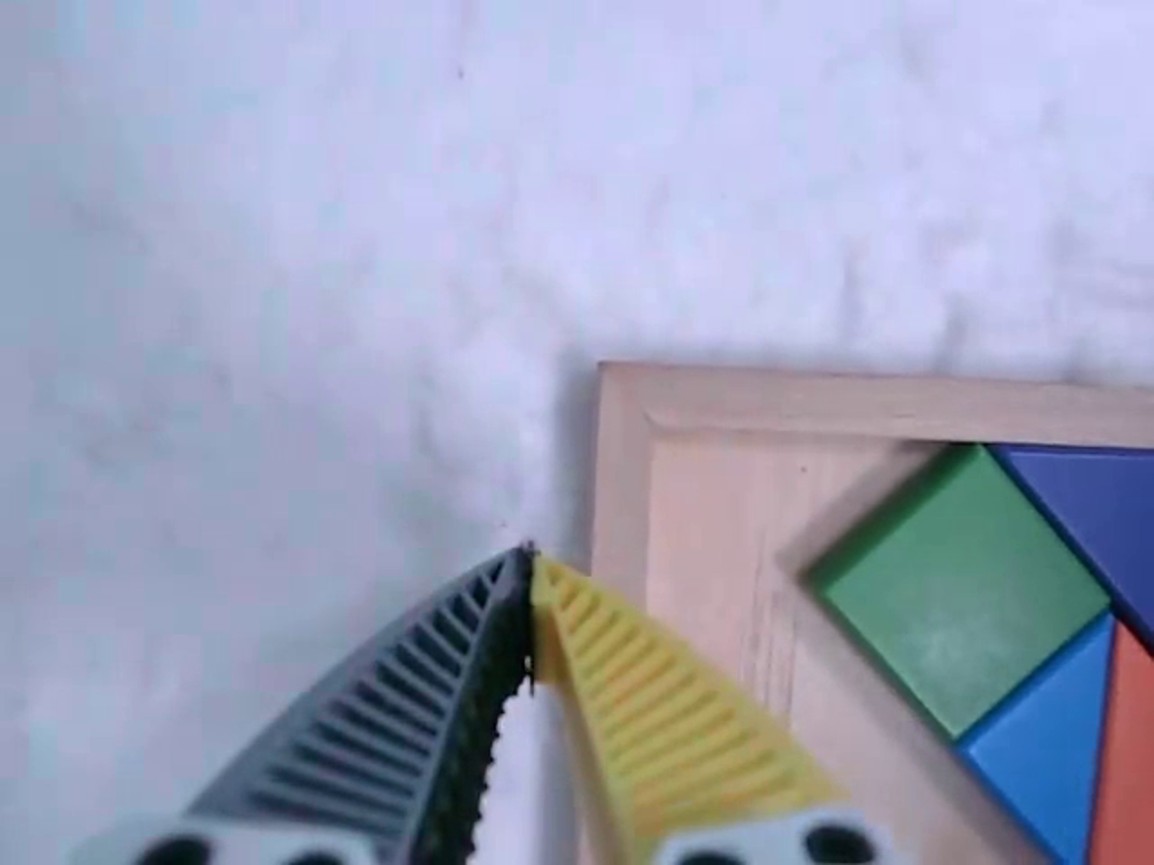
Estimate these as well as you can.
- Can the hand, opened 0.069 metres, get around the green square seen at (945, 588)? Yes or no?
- Yes.
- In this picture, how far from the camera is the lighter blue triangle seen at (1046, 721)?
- Approximately 0.120 metres.
